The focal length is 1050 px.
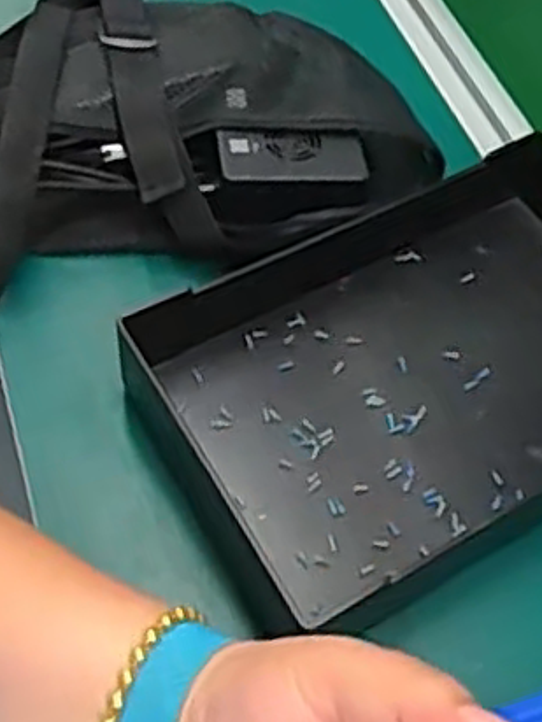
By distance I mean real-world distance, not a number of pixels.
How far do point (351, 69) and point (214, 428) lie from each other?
0.219 m

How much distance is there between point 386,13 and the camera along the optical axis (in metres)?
0.828

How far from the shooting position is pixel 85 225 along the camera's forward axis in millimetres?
543

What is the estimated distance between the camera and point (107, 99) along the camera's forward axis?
1.785 ft

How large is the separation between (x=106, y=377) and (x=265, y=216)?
0.115 meters

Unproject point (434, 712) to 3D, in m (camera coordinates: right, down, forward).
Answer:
(0.041, 0.088, 0.283)

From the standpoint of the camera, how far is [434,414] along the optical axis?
0.515 m

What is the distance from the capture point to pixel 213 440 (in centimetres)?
49.7

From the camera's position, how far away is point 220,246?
547 millimetres

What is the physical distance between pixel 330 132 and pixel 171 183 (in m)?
0.091

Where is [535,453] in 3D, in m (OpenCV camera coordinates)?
(0.124, 0.041, 0.509)

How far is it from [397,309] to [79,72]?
0.213 meters

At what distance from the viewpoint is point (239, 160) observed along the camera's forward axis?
1.736 ft

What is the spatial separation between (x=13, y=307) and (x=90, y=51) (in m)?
0.146

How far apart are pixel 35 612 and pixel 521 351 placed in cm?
27.7

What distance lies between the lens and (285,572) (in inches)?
18.52

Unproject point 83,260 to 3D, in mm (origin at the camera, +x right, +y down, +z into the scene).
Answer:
(-101, -55, 554)

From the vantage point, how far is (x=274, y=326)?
1.743ft
